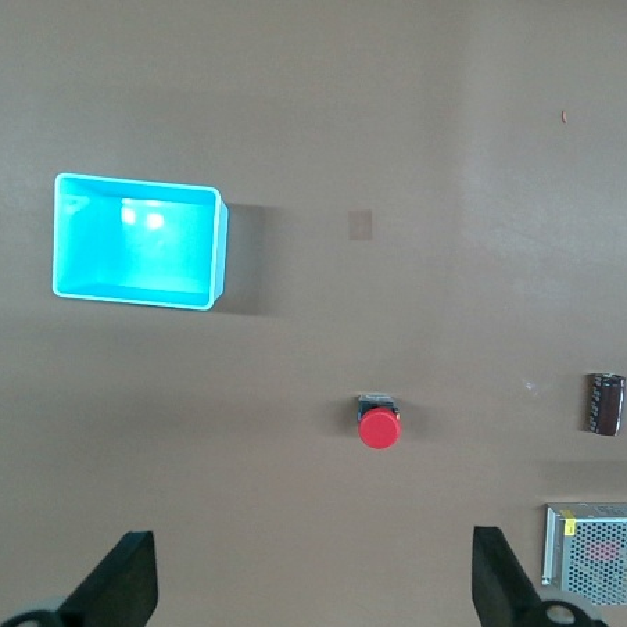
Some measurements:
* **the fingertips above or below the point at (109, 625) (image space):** Above
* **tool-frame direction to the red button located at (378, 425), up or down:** Down
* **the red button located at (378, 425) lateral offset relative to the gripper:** Right: 34 millimeters
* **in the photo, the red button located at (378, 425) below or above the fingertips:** Above
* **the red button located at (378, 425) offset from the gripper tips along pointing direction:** 329 millimeters
